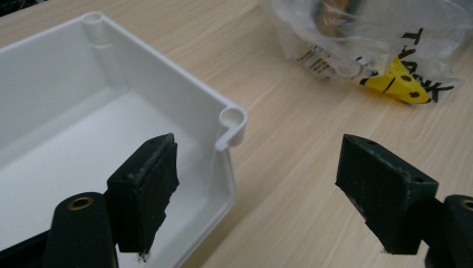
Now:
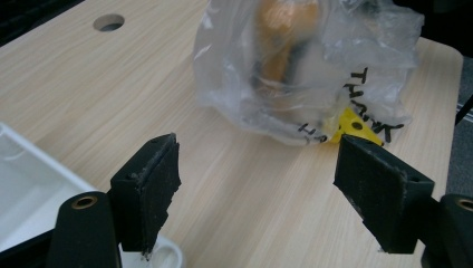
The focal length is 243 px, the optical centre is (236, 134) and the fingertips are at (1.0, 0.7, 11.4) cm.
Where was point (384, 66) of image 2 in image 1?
[440, 28]
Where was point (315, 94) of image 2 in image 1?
[373, 31]
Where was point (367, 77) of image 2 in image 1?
[421, 39]
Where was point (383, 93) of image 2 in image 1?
[437, 50]
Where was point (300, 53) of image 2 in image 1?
out of view
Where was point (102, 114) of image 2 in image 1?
[165, 45]
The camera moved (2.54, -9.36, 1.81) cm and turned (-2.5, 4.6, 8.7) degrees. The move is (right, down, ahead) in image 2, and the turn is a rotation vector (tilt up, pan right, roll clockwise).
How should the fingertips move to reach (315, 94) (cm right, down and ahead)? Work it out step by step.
Same point in image 1: (373, 31)
Lens distortion: small
With the camera's turn undone = (373, 31) rotated by (2.5, -4.6, -8.7) degrees = (334, 5)
Shift in y = 5 - 94 = -89 px
Pixels from centre = 5 - 134 = -129 px
Depth = (focal length * move down - pixels from centre * move ahead) / shift = (243 * (-9.36) - (-129) * 1.81) / (-89) = (-2274.48 - (-233.49)) / (-89) = -2040.99 / (-89) = 22.9 cm
Right of the camera = (x - centre x) * depth / focal length = (315 - 236) * 22.9 / 243 = 7.4 cm
Down from the camera = (y - centre y) * depth / focal length = (94 - 134) * 22.9 / 243 = -3.8 cm
From the fingertips = (right, down, depth) - fingertips = (7.4, -3.8, 22.9) - (1.0, 0.7, 11.4) = (6.4, -4.5, 11.5) cm
Between the fingers? no
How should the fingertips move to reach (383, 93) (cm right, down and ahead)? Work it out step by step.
Same point in image 1: (437, 50)
Lens distortion: small
With the camera's turn undone = (437, 50) rotated by (2.5, -4.6, -8.7) degrees = (395, 16)
Shift in y = 16 - 93 = -77 px
Pixels from centre = 16 - 134 = -118 px
Depth = (focal length * move down - pixels from centre * move ahead) / shift = (243 * (-9.36) - (-118) * 1.81) / (-77) = (-2274.48 - (-213.58)) / (-77) = -2060.9 / (-77) = 26.8 cm
Right of the camera = (x - centre x) * depth / focal length = (383 - 236) * 26.8 / 243 = 16.2 cm
Down from the camera = (y - centre y) * depth / focal length = (93 - 134) * 26.8 / 243 = -4.5 cm
From the fingertips = (right, down, depth) - fingertips = (16.2, -4.5, 26.8) - (1.0, 0.7, 11.4) = (15.2, -5.2, 15.4) cm
Between the fingers? no
